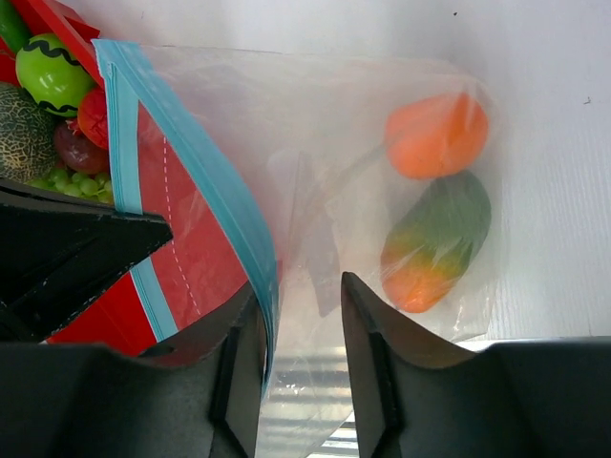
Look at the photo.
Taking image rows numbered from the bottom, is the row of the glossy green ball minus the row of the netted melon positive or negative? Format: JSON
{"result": "positive"}
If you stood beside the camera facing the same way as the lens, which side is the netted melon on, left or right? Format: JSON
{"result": "left"}
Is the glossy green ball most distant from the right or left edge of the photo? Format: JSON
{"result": "right"}
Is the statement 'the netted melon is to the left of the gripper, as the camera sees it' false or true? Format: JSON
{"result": "true"}
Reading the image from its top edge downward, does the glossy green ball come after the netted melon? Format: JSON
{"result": "no"}
